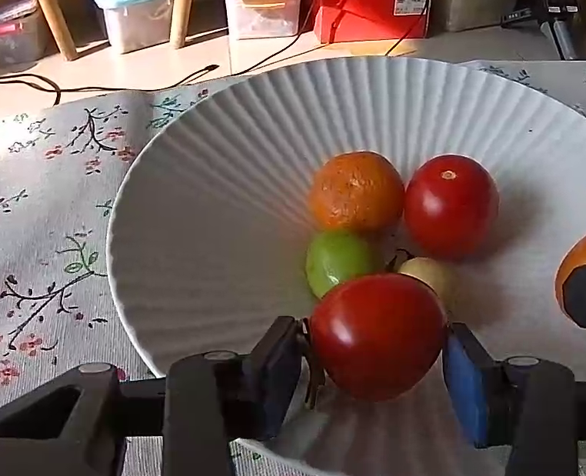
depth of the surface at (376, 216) 211 millimeters
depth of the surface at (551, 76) 331 millimeters
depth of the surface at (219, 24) 1107 millimeters
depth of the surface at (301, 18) 1107 millimeters
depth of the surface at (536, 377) 92 millimeters
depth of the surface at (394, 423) 147 millimeters
